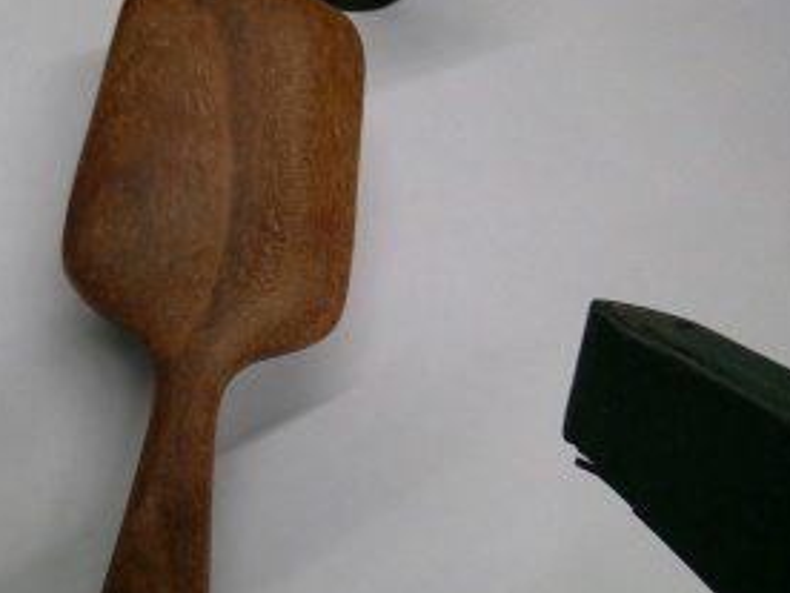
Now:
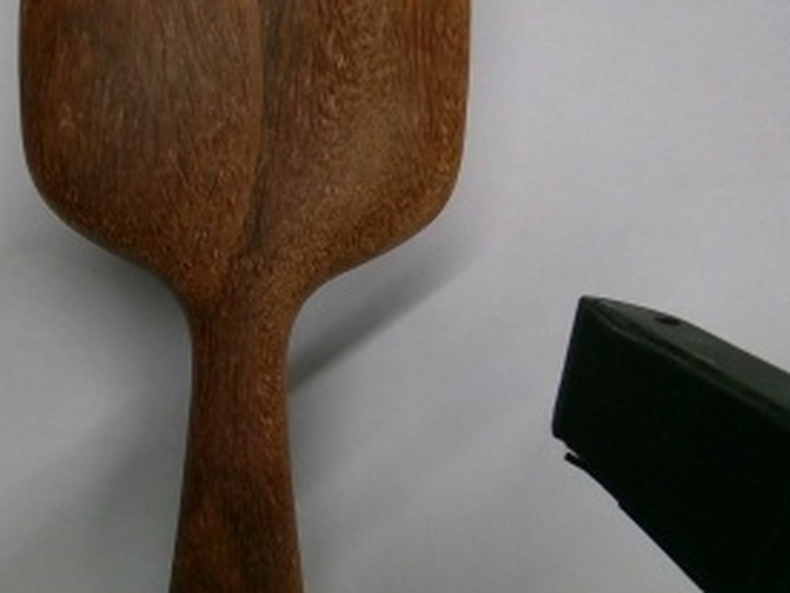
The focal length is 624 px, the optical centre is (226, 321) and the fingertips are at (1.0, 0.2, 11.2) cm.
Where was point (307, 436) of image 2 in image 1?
[224, 494]
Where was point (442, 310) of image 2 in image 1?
[330, 417]
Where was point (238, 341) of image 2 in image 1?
[189, 386]
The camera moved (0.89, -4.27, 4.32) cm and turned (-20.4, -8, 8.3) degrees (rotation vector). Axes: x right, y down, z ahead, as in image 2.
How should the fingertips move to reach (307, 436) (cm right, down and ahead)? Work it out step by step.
Match in image 1: (224, 494)
Lens distortion: small
Without the rotation = (224, 494) rotated by (20.4, 8, -8.3) degrees = (319, 261)
Shift in y = 261 - 436 = -175 px
Pixels from centre = 261 - 321 = -60 px
Depth = (focal length * move down - pixels from centre * move ahead) / shift = (624 * (-4.27) - (-60) * 4.32) / (-175) = (-2664.48 - (-259.2)) / (-175) = -2405.28 / (-175) = 13.7 cm
Right of the camera = (x - centre x) * depth / focal length = (307 - 226) * 13.7 / 624 = 1.8 cm
Down from the camera = (y - centre y) * depth / focal length = (436 - 321) * 13.7 / 624 = 2.5 cm
Offset = (right, down, depth) - fingertips = (1.8, 2.5, 13.7) - (1.0, 0.2, 11.2) = (0.8, 2.3, 2.5) cm
Between the fingers? no
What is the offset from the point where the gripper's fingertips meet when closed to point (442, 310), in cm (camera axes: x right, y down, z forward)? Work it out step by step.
Match in image 1: (330, 417)
Lens distortion: small
Without the rotation = (330, 417) rotated by (20.4, 8, -8.3) degrees = (422, 168)
Shift in y = 168 - 310 = -142 px
Pixels from centre = 168 - 321 = -153 px
Depth = (focal length * move down - pixels from centre * move ahead) / shift = (624 * (-4.27) - (-153) * 4.32) / (-142) = (-2664.48 - (-660.96)) / (-142) = -2003.52 / (-142) = 14.1 cm
Right of the camera = (x - centre x) * depth / focal length = (442 - 226) * 14.1 / 624 = 4.9 cm
Down from the camera = (y - centre y) * depth / focal length = (310 - 321) * 14.1 / 624 = -0.2 cm
Offset = (right, down, depth) - fingertips = (4.9, -0.2, 14.1) - (1.0, 0.2, 11.2) = (3.9, -0.4, 2.9) cm
Between the fingers? no
